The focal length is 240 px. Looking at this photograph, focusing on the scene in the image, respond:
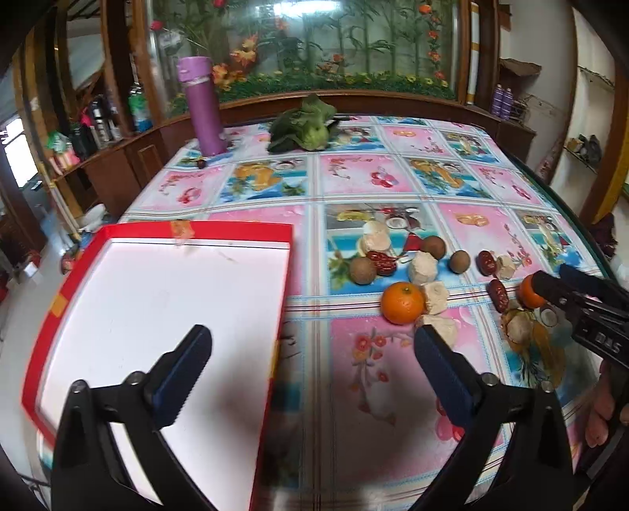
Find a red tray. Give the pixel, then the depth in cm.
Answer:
(235, 232), 22.5 cm

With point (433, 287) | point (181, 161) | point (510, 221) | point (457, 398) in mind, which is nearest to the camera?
point (457, 398)

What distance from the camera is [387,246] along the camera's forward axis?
21.4 cm

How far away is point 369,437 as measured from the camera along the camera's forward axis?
0.386ft

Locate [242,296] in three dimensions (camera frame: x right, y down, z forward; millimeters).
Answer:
(-58, 31, 193)

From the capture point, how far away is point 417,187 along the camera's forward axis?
30.2 centimetres

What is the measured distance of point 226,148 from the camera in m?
0.450

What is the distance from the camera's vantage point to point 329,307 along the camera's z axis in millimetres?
188

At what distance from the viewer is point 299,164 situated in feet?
1.191

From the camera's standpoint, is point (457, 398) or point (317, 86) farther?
point (317, 86)

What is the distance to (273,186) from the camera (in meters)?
0.319

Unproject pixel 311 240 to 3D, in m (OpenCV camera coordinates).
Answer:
(0.000, -0.019, 0.241)

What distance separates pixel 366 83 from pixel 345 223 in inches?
47.36

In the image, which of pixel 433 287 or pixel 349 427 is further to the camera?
pixel 433 287

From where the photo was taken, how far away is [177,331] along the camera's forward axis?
0.167m

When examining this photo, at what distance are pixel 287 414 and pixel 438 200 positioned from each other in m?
0.293

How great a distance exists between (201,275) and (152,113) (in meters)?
1.377

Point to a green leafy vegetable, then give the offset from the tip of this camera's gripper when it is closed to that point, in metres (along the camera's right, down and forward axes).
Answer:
(307, 130), offset (-0.008, -0.250, 0.233)

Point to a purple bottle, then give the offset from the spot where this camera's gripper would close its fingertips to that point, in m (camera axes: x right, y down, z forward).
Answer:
[202,114], offset (-0.211, -0.314, 0.241)

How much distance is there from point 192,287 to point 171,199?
20.7 centimetres
